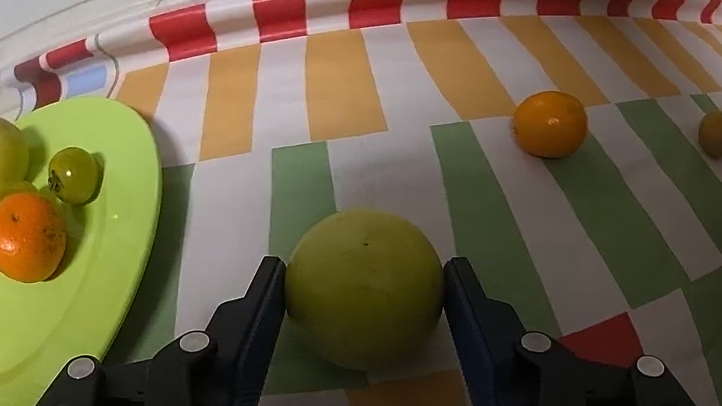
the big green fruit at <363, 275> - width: 4 centimetres
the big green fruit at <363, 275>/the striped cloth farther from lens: The striped cloth
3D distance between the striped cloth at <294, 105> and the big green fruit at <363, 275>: 14 centimetres
